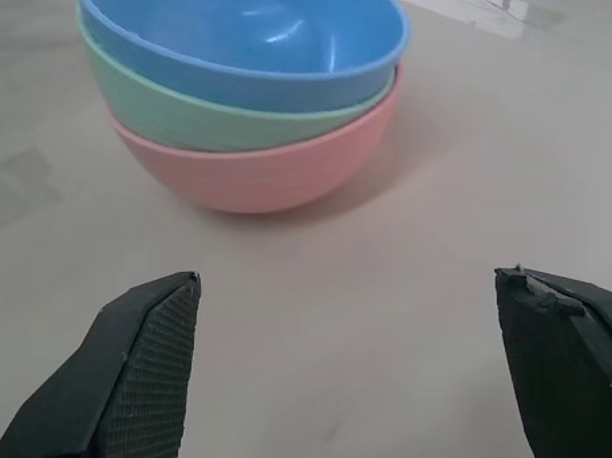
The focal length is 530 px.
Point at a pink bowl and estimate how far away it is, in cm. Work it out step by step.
Location: (263, 182)
Endpoints: (150, 172), (384, 132)
Apparent size = √((384 − 150)² + (172 − 132)²) = 237 px
Actual size ≈ 9.5 cm
Distance = focal length × actual size / apparent size = 530 × 9.5 / 237 = 21.2 cm
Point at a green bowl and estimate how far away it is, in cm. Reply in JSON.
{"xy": [222, 115], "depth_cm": 17.9}
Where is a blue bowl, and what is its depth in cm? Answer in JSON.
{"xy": [236, 15], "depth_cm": 26.3}
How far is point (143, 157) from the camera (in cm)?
20.7
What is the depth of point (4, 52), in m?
0.385
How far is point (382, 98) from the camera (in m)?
0.204
